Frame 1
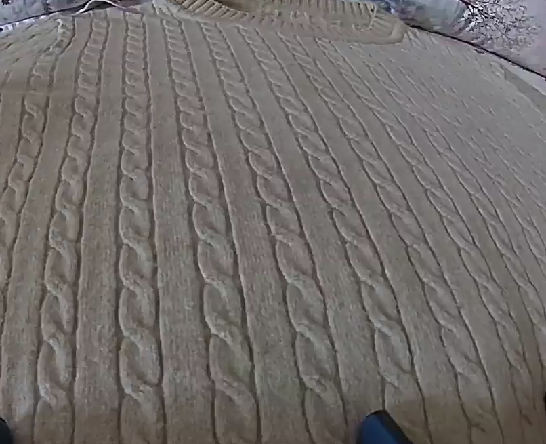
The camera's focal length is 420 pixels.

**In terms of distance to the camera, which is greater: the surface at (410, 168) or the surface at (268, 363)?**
The surface at (410, 168)

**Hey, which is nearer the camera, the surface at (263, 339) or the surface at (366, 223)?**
The surface at (263, 339)

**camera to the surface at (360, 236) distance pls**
~15.7cm

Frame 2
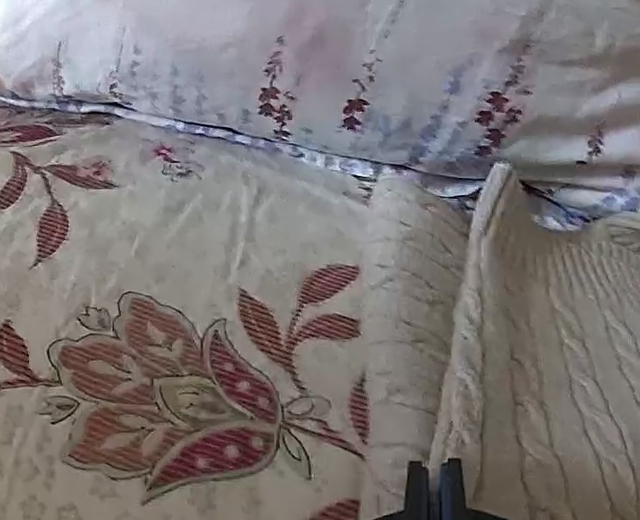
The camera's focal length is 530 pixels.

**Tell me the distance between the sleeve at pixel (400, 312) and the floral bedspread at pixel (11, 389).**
~13.6cm

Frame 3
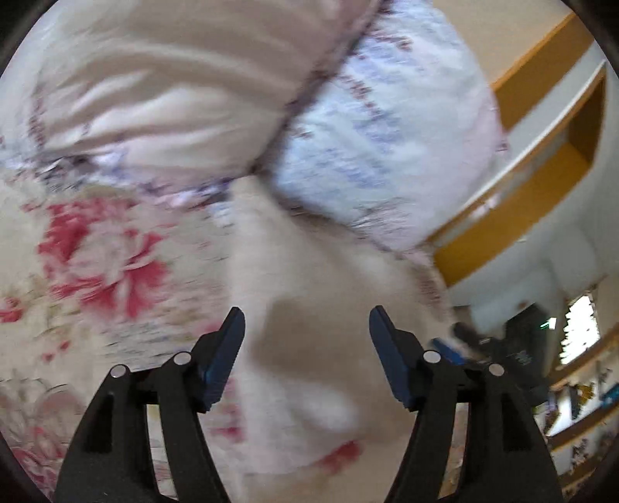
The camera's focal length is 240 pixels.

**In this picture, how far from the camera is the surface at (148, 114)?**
~12.8cm

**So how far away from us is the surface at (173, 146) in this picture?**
~15.7cm

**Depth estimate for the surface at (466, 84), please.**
~21.6cm

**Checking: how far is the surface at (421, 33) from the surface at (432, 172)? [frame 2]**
~8.0cm

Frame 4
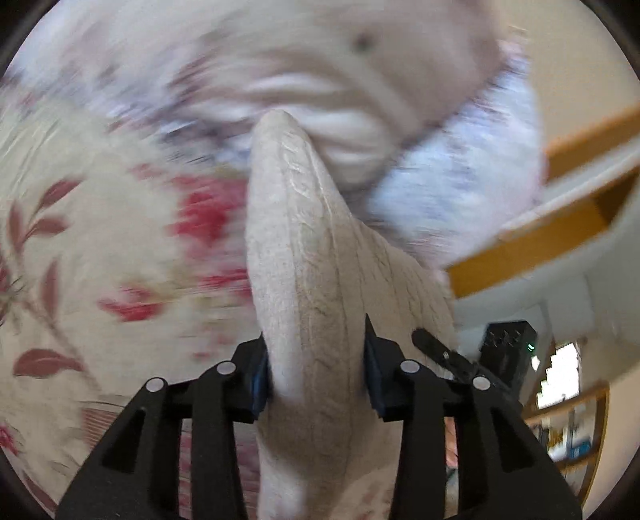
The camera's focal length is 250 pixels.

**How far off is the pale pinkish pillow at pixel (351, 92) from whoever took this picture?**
~15.4cm

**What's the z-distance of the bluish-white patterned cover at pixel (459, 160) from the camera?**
~28.5cm

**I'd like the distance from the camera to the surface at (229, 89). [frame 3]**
~15.7cm

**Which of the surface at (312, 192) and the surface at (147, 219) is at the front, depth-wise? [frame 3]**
The surface at (147, 219)

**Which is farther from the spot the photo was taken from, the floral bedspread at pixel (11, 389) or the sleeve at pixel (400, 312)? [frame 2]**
The sleeve

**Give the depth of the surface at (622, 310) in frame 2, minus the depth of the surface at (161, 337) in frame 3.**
7.0cm

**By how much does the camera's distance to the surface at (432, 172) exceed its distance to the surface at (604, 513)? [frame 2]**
~13.9cm

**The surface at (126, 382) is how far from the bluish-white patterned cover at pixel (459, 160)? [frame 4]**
~41.6cm

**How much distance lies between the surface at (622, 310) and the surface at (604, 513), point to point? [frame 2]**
~11.1cm

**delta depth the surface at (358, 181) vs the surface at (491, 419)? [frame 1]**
~7.1cm

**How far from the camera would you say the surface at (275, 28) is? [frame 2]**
~21.0cm

